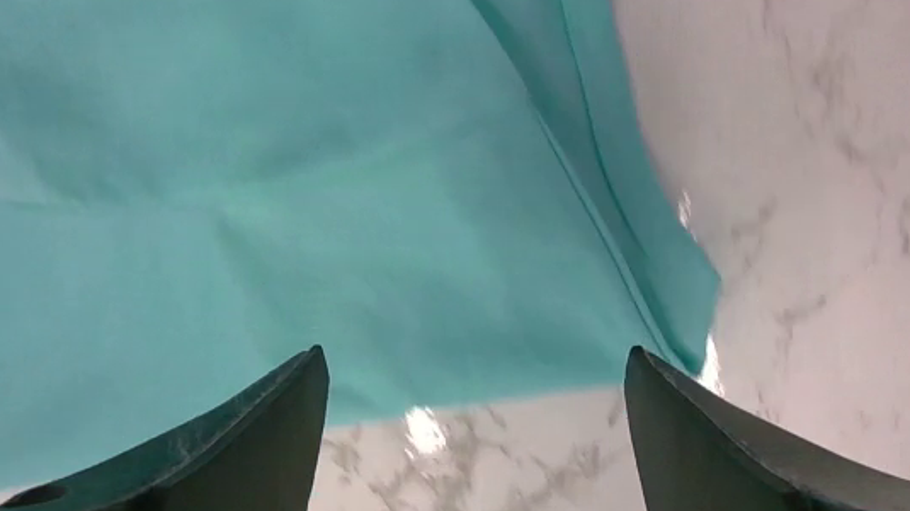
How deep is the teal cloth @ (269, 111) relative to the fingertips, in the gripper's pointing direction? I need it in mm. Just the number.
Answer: 105
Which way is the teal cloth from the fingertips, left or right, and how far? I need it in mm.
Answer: left 69
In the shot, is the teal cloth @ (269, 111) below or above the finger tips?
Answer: above
